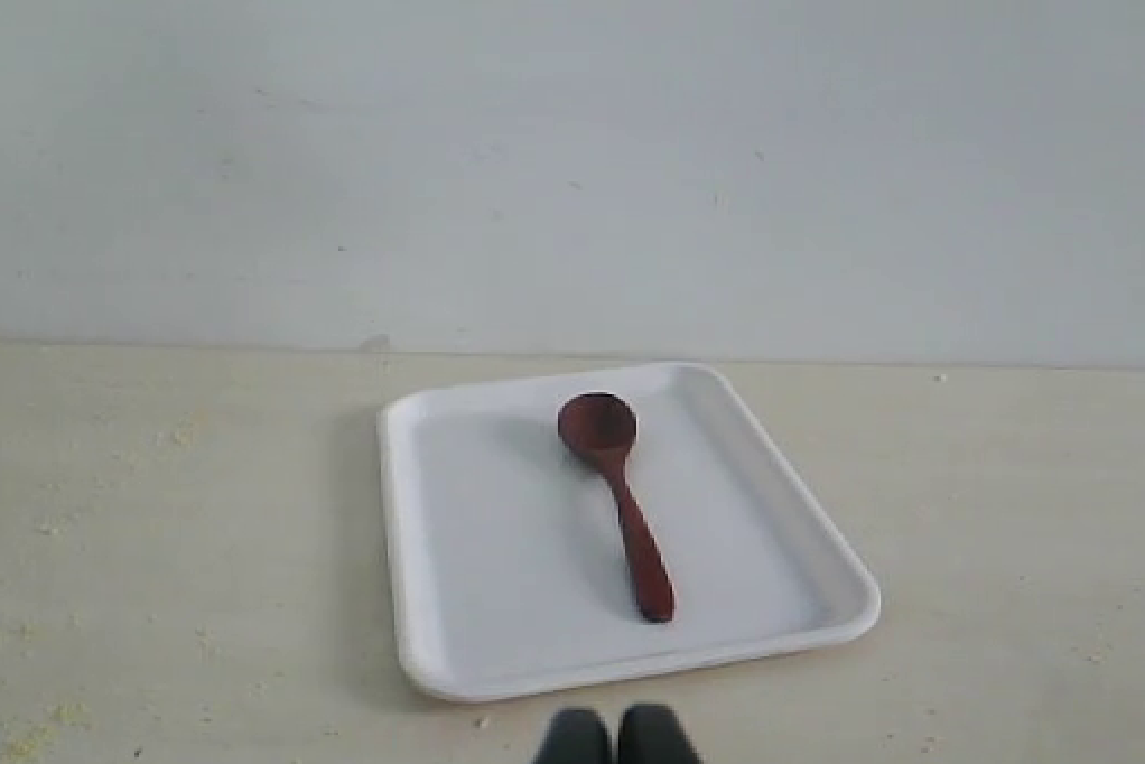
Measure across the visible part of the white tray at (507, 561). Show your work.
Actual size ≈ 19.7 cm
Edges: (391, 554), (813, 498)
Size in the image = √((813 - 391)² + (554 - 498)²) = 426 px
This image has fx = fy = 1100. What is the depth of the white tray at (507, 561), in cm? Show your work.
Distance from the camera = focal length × actual size / size in the image = 1100 × 19.7 / 426 = 50.9 cm
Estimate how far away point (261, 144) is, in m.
0.620
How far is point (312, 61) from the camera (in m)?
0.593
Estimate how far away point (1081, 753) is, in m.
0.391
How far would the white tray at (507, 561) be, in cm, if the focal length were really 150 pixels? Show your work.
Distance from the camera = focal length × actual size / size in the image = 150 × 19.7 / 426 = 6.9 cm
